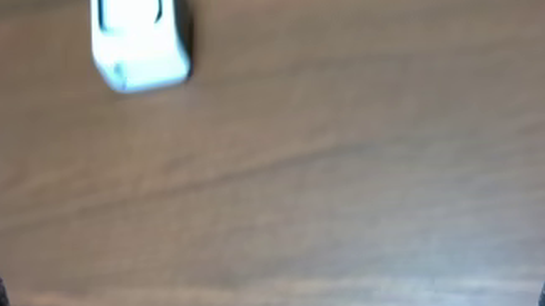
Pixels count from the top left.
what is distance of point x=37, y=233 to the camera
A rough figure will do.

Its depth is about 52 centimetres.

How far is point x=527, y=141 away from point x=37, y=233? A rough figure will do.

45 centimetres

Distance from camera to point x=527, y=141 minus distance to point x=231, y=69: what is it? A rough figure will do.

Estimated -12 centimetres.

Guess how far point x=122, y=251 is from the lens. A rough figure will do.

Around 49 centimetres.

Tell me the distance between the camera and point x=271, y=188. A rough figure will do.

About 48 centimetres.

